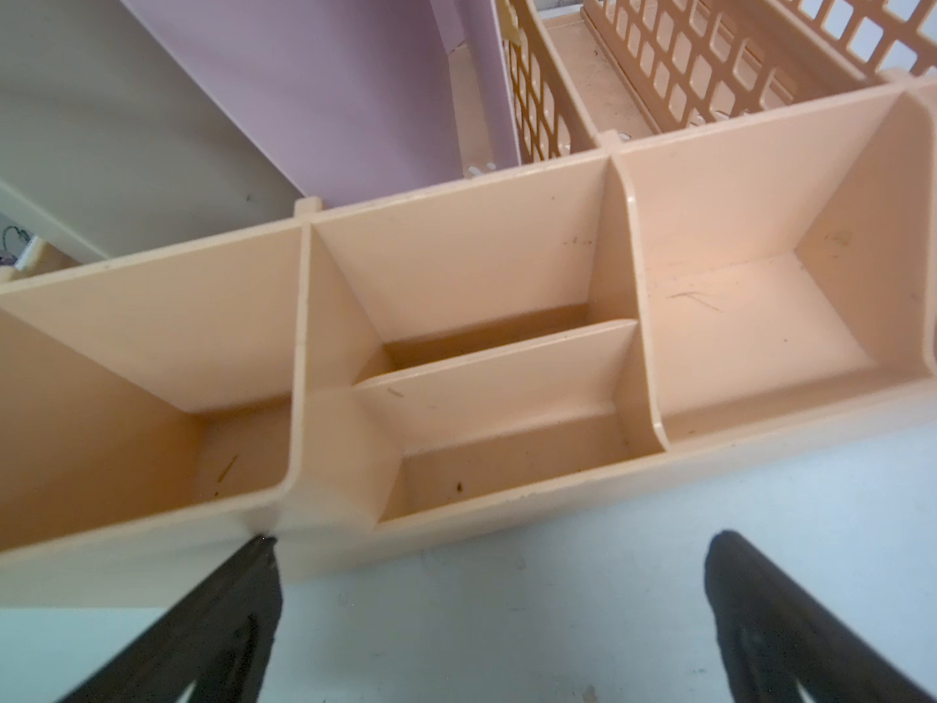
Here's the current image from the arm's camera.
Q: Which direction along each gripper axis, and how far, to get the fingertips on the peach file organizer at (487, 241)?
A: 0.003 m to the left; 0.048 m up; 0.052 m forward.
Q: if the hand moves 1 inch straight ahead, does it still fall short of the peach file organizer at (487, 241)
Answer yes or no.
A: Yes.
